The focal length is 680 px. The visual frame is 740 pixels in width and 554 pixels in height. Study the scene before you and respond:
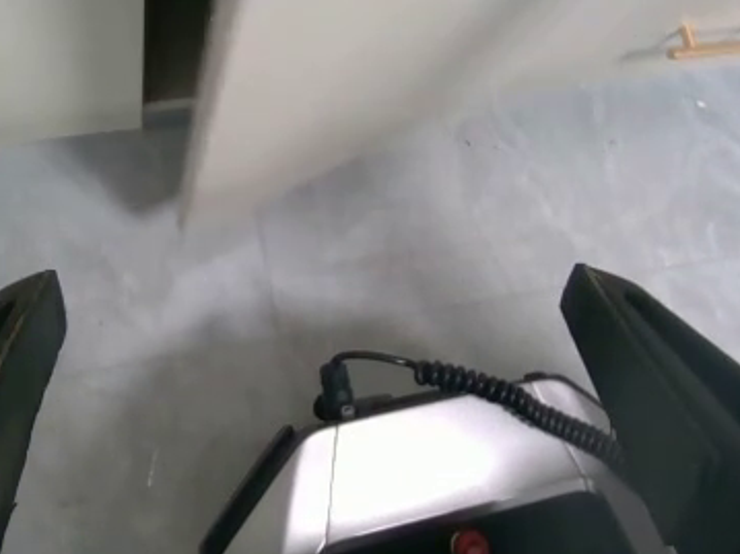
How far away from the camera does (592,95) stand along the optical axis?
980 mm

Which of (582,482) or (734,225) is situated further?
(734,225)

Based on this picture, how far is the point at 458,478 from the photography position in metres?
0.551

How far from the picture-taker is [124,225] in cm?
73.8

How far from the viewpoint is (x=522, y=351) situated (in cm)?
87.1

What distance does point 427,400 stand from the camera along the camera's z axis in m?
0.558

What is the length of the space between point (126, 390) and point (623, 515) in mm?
499

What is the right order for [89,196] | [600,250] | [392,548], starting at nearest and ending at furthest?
[392,548]
[89,196]
[600,250]

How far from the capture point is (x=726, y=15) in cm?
67.2

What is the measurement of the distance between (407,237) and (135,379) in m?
0.373

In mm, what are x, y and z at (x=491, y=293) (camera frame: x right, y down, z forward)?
(148, 22, 876)

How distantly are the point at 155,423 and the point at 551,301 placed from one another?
518mm

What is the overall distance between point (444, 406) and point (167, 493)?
13.30 inches

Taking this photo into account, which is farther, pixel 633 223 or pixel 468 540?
pixel 633 223

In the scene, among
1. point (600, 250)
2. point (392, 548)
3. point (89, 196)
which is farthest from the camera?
point (600, 250)

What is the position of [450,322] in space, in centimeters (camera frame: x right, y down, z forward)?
(9.5, 5.7, 85.1)

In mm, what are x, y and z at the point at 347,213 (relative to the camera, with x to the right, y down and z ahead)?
(-31, -78, 835)

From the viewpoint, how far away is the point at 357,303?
32.10 inches

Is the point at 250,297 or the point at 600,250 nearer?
the point at 250,297

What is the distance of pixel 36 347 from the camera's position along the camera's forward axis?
173mm

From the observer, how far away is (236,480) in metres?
0.723

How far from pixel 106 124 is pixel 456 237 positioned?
445 mm

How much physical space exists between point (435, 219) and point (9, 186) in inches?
20.06
